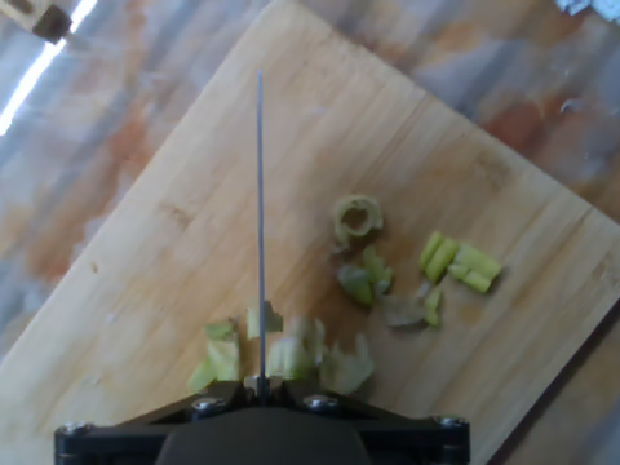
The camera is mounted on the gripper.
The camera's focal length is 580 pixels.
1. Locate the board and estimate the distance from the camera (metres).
(180, 246), 0.309 m
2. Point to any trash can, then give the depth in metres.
The camera can't see the trash can from here.
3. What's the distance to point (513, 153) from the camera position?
~0.303 m
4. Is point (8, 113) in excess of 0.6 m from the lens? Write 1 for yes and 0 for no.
0
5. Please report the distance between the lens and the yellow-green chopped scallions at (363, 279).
~0.302 m
